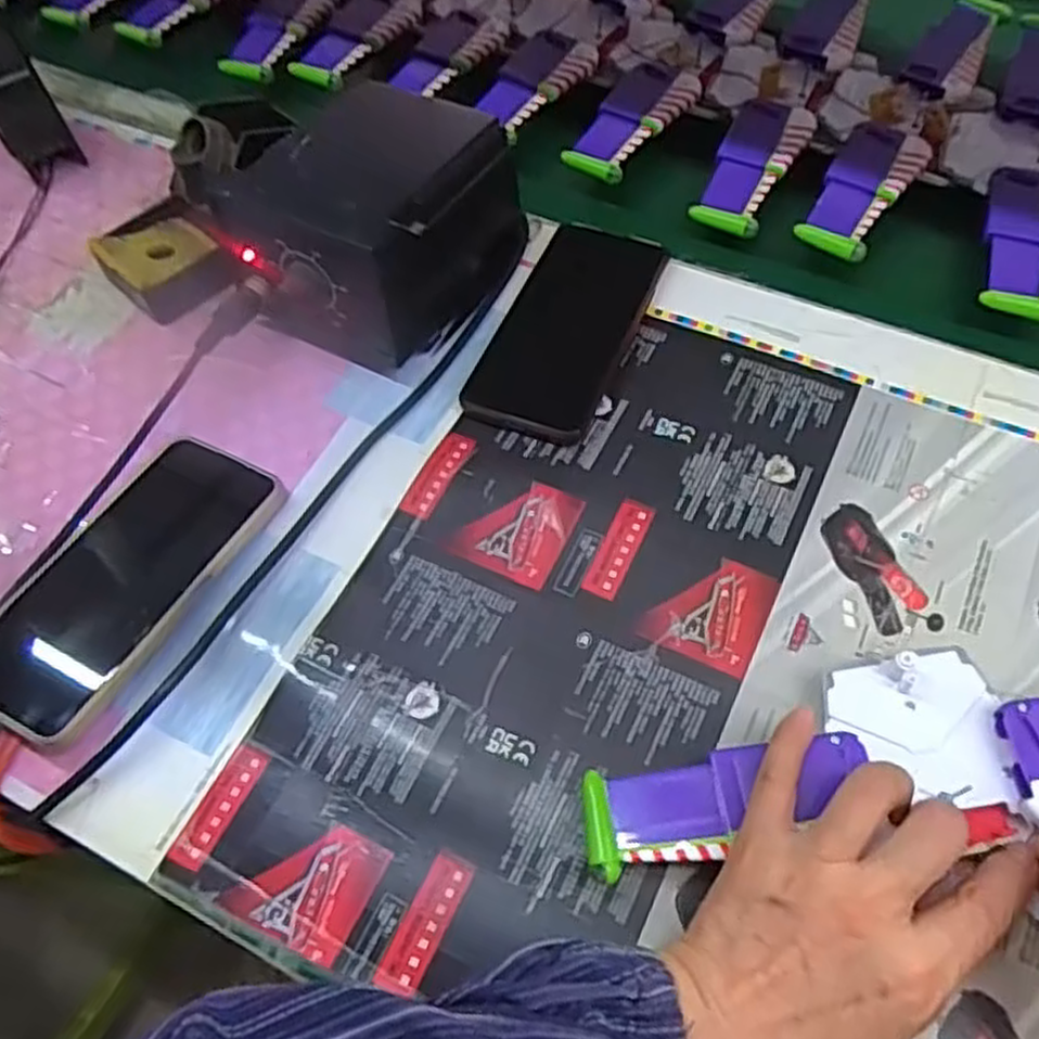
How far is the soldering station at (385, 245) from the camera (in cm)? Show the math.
Edges: (263, 314), (510, 145)
Real size ≈ 17.4 cm
Size in pixels = √((510 − 263)² + (314 − 145)²) = 299 px
Focal length ≈ 830 px
Distance from the camera = focal length × real size ÷ size in pixels = 830 × 17.4 ÷ 299 = 48.3 cm
